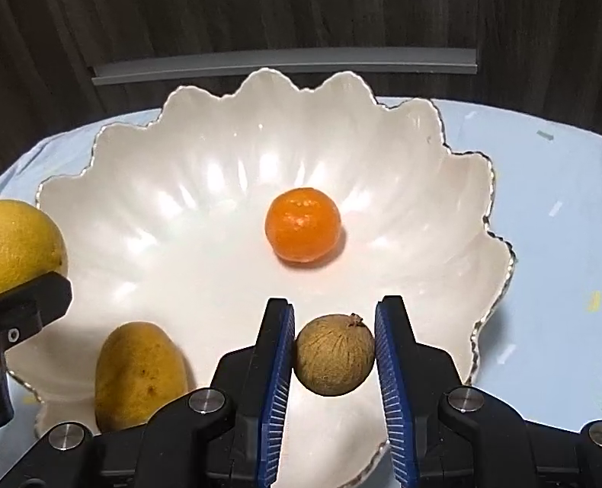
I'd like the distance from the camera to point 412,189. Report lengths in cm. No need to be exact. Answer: 28
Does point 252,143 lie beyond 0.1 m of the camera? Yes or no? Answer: yes
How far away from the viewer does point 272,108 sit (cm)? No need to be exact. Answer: 32
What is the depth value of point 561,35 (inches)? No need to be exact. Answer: 18
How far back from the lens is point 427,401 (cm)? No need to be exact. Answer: 8
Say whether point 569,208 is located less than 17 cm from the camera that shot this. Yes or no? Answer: no
